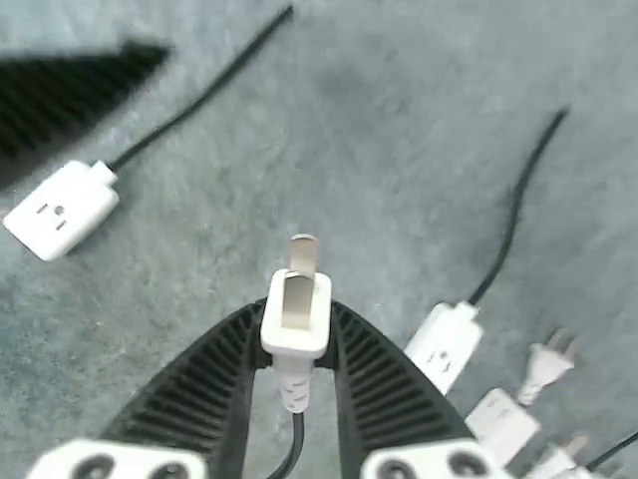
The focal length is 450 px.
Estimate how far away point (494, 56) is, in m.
0.267
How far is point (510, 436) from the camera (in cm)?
26.8
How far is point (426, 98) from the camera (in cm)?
26.6
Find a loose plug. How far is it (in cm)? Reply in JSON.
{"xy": [546, 365], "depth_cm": 28.2}
